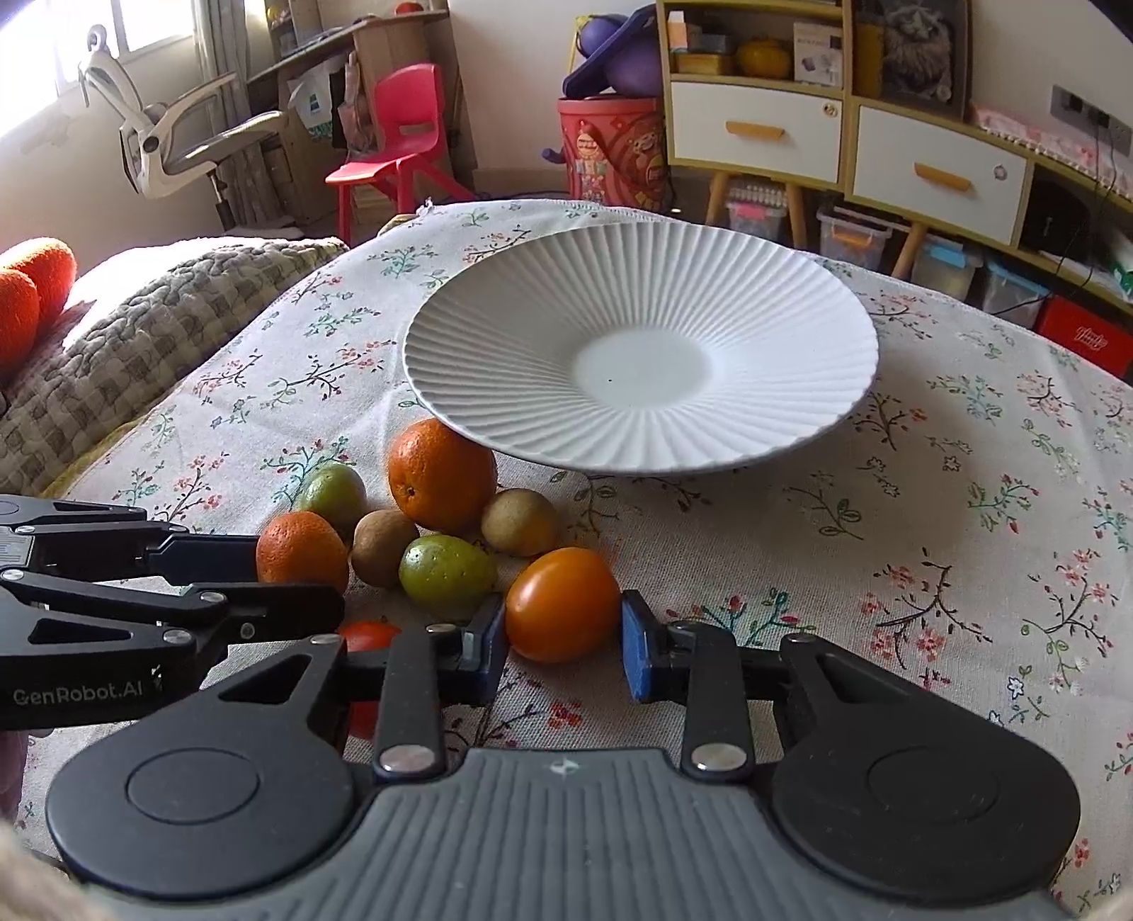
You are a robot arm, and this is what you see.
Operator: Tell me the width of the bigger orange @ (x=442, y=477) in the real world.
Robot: Best guess: 4.0 centimeters.
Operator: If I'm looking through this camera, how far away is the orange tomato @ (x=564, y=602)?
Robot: Roughly 12.8 centimeters from the viewpoint.
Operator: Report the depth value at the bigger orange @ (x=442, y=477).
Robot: The bigger orange @ (x=442, y=477) sits about 17.6 centimeters away.
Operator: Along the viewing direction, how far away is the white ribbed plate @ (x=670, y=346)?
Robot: Its depth is about 25.5 centimeters.
